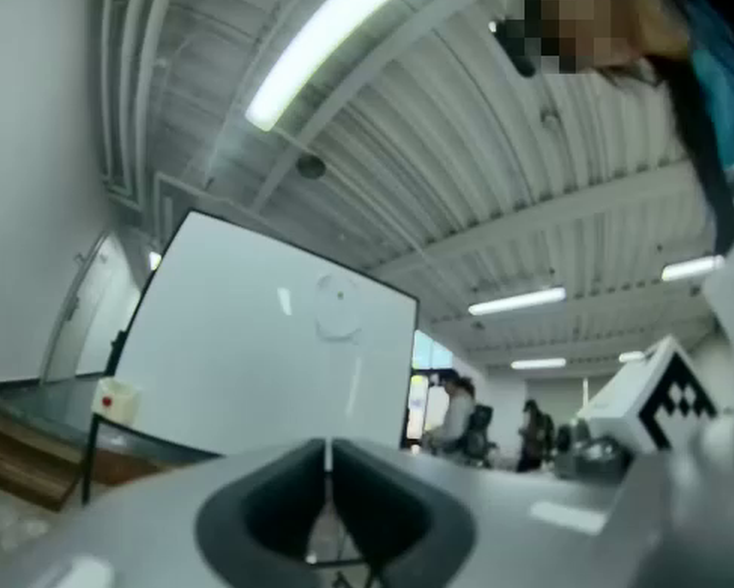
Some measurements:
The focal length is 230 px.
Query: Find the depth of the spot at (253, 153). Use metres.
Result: 1.75
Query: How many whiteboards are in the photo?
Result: There is one whiteboard.
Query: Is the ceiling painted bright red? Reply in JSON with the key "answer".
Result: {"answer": "no"}
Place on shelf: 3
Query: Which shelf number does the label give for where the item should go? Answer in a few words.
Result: Shelf 3
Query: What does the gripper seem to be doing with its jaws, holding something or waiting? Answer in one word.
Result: Waiting
